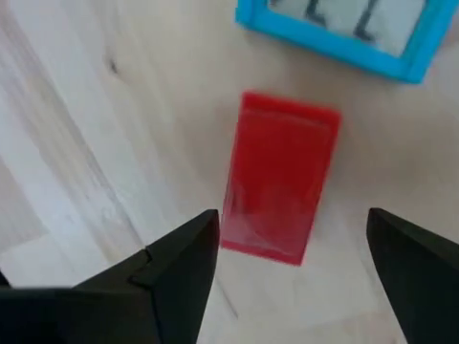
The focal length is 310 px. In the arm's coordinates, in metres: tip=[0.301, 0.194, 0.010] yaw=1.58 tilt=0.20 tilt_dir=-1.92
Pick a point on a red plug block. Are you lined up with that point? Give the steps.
Red plug block: pixel (286, 128)
Spot straight below the gripper: (298, 218)
Offset right in the picture ≈ -0.006 m
Offset up in the picture ≈ 0.032 m
Picture right, in the arm's axes = (cos(yaw), sin(yaw)) = (cos(1.58), sin(1.58)) = (-0.009, 1.000)
Picture up, in the arm's axes = (-sin(yaw), cos(yaw)) = (-1.000, -0.009)
Move = offset right × picture right + offset up × picture up = -0.006 × (-0.009, 1.000) + 0.032 × (-1.000, -0.009) = (-0.032, -0.006) m
Target = tip + move = (0.301, 0.194) + (-0.032, -0.006) = (0.269, 0.188) m
Length of the move = √((-0.032)² + (-0.006)²) = 0.033 m
Lined up (within 0.02 m)? 0.033 ≥ 0.02, so no
